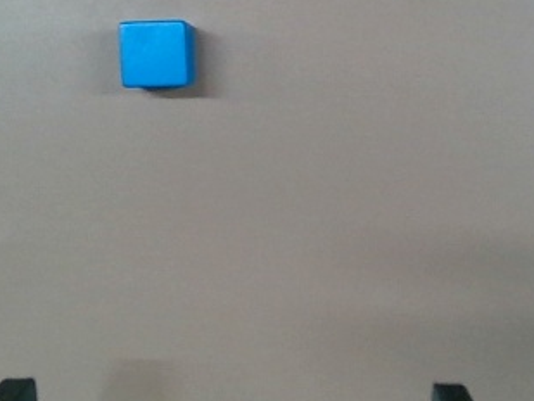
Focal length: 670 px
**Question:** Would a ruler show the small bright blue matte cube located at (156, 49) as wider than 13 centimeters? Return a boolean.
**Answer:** False

